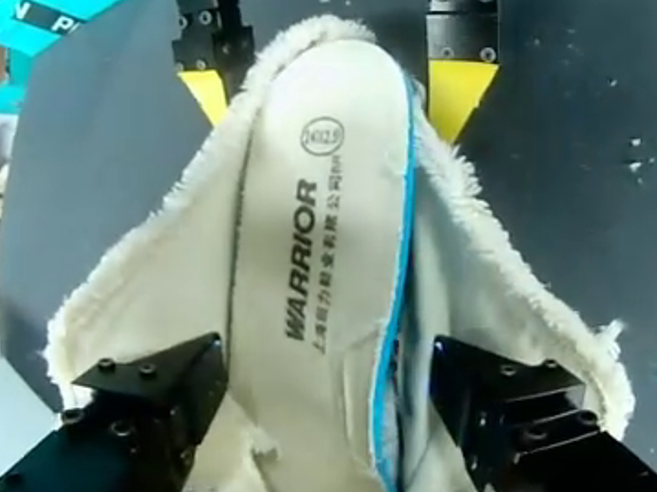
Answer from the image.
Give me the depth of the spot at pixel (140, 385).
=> 69 millimeters
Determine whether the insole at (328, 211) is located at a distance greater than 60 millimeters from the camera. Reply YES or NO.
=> YES
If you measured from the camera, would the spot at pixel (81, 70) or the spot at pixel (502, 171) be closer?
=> The spot at pixel (502, 171)
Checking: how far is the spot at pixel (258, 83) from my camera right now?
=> 122 millimeters
